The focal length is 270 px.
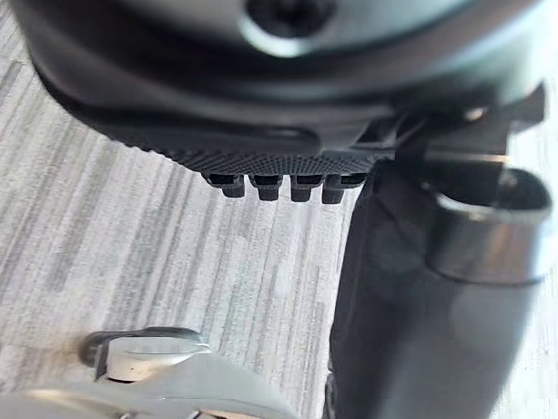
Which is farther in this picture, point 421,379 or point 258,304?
point 258,304

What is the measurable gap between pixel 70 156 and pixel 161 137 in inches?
24.64

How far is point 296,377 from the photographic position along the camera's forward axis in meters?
0.59

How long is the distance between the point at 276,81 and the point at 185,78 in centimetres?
2.3

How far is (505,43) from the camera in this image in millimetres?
44

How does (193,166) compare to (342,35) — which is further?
(193,166)

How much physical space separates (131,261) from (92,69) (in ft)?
1.83

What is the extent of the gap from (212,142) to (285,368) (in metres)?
0.64

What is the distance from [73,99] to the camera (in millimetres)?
70

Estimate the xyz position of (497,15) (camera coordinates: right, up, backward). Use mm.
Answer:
(35, 31, -42)

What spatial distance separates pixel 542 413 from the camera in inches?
29.95

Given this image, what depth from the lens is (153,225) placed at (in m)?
0.57

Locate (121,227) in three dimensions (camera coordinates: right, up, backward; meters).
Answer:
(-0.313, -0.037, -0.552)

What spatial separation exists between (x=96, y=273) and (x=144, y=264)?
8.1 cm

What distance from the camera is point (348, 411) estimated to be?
5.8cm

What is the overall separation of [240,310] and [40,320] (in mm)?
354

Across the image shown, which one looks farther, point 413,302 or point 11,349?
point 11,349

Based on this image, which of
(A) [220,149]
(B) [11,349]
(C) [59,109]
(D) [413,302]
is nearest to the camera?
(D) [413,302]

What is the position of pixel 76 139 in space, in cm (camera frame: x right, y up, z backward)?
(-40.2, 13.7, -56.5)

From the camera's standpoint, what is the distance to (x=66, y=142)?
559mm

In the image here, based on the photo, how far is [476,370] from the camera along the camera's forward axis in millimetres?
43

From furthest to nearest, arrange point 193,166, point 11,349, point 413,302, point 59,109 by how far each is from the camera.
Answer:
point 59,109 → point 11,349 → point 193,166 → point 413,302

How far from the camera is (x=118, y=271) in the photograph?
532mm
